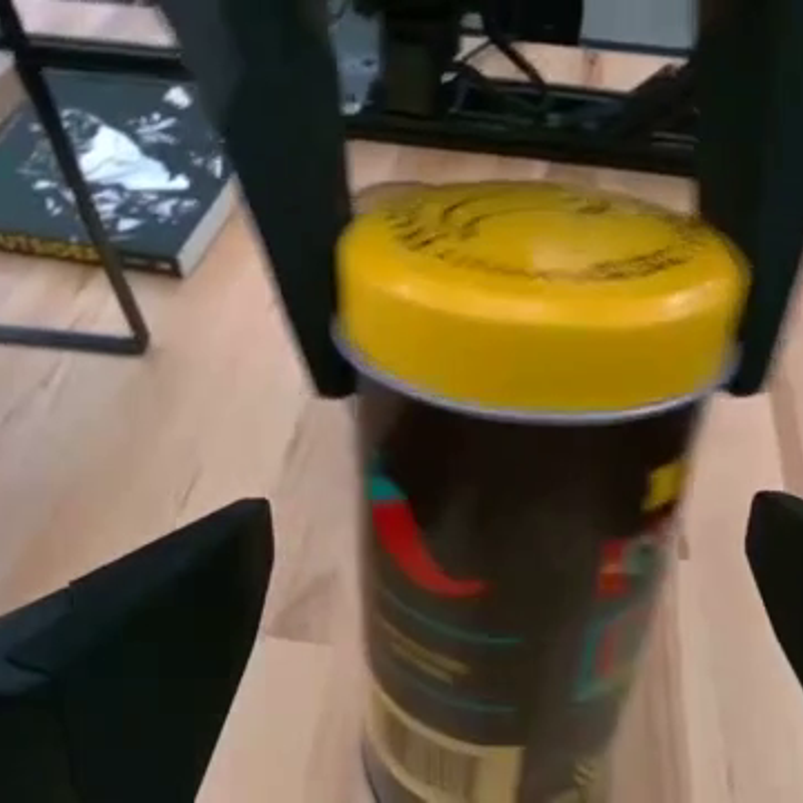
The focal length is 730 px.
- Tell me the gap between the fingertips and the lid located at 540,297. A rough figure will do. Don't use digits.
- five centimetres
